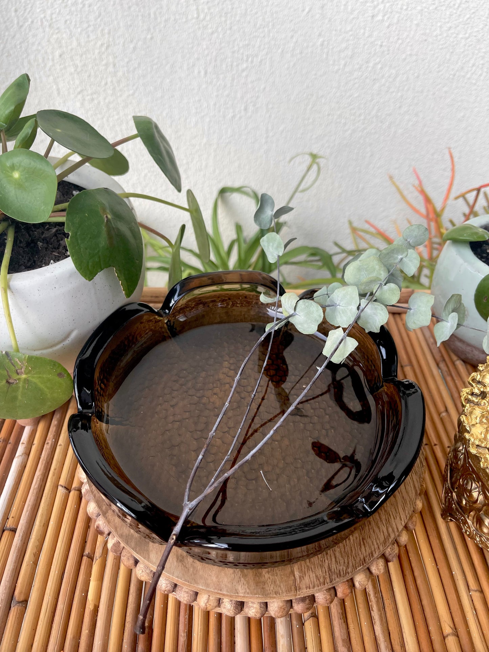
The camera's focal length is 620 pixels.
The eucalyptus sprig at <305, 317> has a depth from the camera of 0.34 metres.
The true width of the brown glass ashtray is 0.20 metres.
